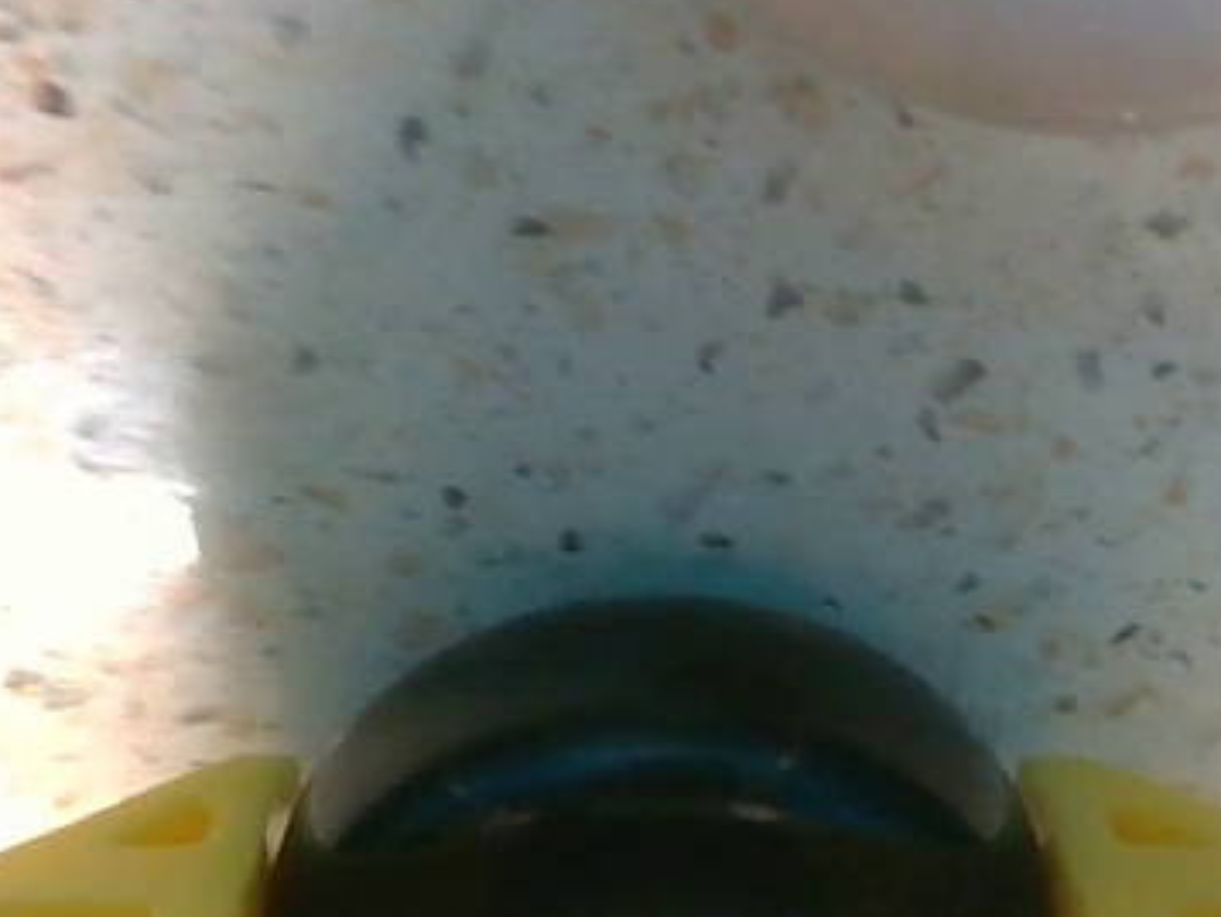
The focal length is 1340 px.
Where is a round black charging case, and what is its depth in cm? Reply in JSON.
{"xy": [658, 877], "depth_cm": 7.2}
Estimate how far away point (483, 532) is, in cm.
9.1
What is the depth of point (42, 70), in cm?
8.0
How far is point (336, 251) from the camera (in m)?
0.084
